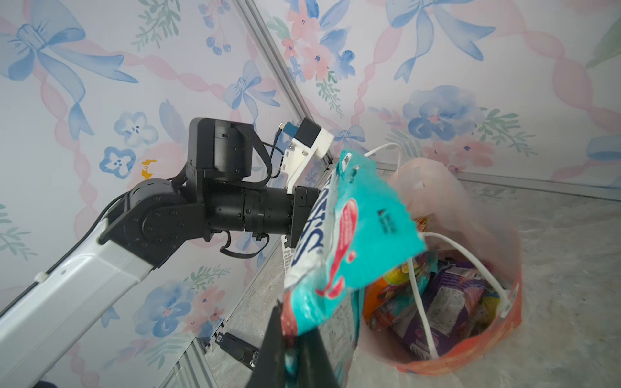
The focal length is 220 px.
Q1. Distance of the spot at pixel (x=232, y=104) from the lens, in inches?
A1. 23.8 in

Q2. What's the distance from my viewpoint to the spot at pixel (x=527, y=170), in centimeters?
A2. 46.2 cm

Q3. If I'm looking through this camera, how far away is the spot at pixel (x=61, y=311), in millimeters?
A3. 184 mm

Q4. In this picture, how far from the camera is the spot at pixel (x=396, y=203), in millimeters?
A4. 71 mm

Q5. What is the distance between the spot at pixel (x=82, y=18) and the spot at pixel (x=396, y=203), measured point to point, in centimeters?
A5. 60.3 cm

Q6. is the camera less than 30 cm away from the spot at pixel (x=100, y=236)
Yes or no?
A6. yes

